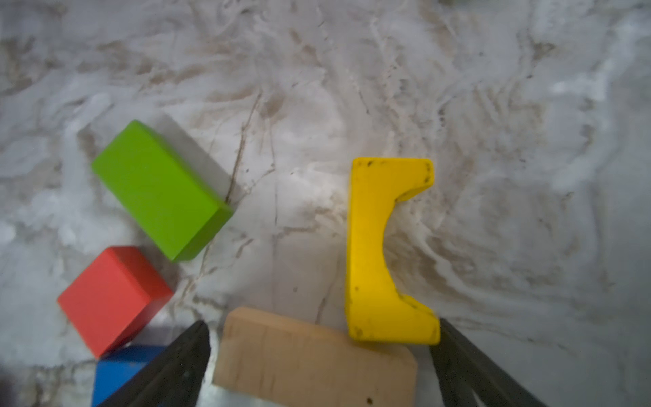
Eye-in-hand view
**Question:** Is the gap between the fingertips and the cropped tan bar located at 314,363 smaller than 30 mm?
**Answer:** yes

